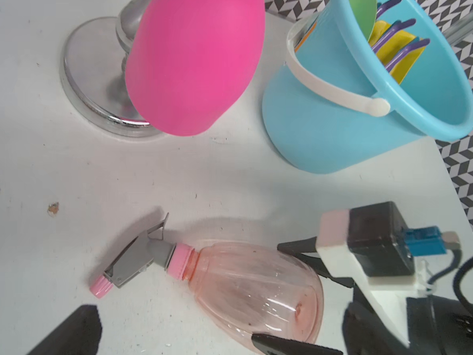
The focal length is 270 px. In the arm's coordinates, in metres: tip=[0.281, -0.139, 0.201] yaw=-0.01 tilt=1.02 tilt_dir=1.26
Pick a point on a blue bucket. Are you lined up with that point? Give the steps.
Blue bucket: at (339, 111)
Spot straight below the gripper: (109, 302)
Error right in the image ≈ 0.192 m
Error up in the image ≈ 0.170 m
Image right, in the arm's axes = (cos(yaw), sin(yaw)) = (cos(-0.01), sin(-0.01)) = (1.000, -0.010)
Image up, in the arm's axes = (-sin(yaw), cos(yaw)) = (0.010, 1.000)
Move = error right * image right + error up * image up = 0.192 * (1.000, -0.010) + 0.170 * (0.010, 1.000) = (0.194, 0.168) m
Target = tip + move = (0.281, -0.139) + (0.194, 0.168) = (0.475, 0.029) m
Distance to move = sqrt(0.194^2 + 0.168^2) = 0.257 m
Lined up (within 0.02 m)? 0.257 >= 0.02, so no
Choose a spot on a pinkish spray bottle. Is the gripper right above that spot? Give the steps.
Pinkish spray bottle: at (256, 289)
Spot straight below the gripper: (109, 302)
Error right in the image ≈ 0.117 m
Error up in the image ≈ 0.010 m
Image right, in the arm's axes = (cos(yaw), sin(yaw)) = (cos(-0.01), sin(-0.01)) = (1.000, -0.010)
Image up, in the arm's axes = (-sin(yaw), cos(yaw)) = (0.010, 1.000)
Move = error right * image right + error up * image up = 0.117 * (1.000, -0.010) + 0.010 * (0.010, 1.000) = (0.117, 0.009) m
Target = tip + move = (0.281, -0.139) + (0.117, 0.009) = (0.398, -0.130) m
Distance to move = sqrt(0.117^2 + 0.009^2) = 0.117 m
Lined up (within 0.02 m)? 0.117 >= 0.02, so no
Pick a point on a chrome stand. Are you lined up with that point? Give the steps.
Chrome stand: at (99, 43)
Spot straight below the gripper: (109, 302)
Error right in the image ≈ -0.053 m
Error up in the image ≈ 0.254 m
Image right, in the arm's axes = (cos(yaw), sin(yaw)) = (cos(-0.01), sin(-0.01)) = (1.000, -0.010)
Image up, in the arm's axes = (-sin(yaw), cos(yaw)) = (0.010, 1.000)
Move = error right * image right + error up * image up = -0.053 * (1.000, -0.010) + 0.254 * (0.010, 1.000) = (-0.050, 0.255) m
Target = tip + move = (0.281, -0.139) + (-0.050, 0.255) = (0.231, 0.116) m
Distance to move = sqrt((-0.050)^2 + 0.255^2) = 0.260 m
Lined up (within 0.02 m)? 0.260 >= 0.02, so no
